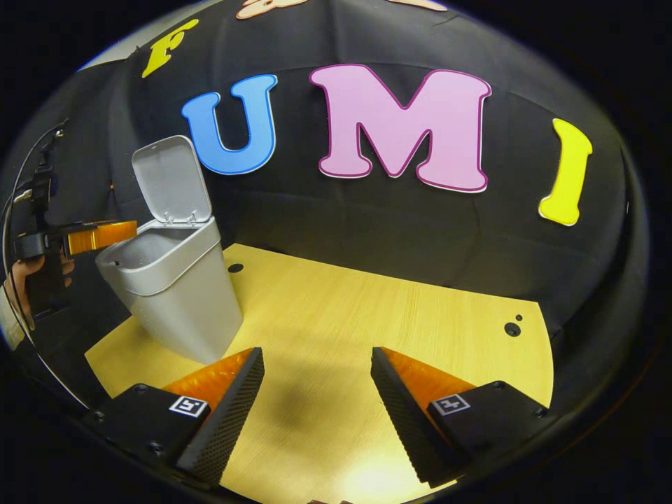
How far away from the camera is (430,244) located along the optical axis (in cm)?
53.6

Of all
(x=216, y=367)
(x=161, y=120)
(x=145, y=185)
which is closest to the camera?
(x=216, y=367)

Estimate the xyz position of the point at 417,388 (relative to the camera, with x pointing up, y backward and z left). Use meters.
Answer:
(-0.076, -0.088, -0.044)

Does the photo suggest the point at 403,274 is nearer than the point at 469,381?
No

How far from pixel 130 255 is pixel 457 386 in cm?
56.3

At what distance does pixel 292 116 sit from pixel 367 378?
649 mm

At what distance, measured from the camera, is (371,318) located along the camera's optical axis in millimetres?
537

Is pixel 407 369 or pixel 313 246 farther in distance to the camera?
pixel 313 246

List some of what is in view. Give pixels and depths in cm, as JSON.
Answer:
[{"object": "light wooden table", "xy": [362, 314], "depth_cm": 54.7}, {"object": "bin", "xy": [177, 301], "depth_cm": 28.1}]

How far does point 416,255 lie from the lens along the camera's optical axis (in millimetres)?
579

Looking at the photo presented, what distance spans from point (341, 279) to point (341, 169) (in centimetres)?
36.2

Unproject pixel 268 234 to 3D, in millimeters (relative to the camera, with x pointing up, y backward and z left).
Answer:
(67, -725, 226)

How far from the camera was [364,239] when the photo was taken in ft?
1.979

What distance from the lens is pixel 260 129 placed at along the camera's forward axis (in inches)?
17.25

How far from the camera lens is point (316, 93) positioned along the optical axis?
35.0 cm

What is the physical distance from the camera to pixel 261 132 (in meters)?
0.444

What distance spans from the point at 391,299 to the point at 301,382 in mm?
341

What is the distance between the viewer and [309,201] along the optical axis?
0.565m
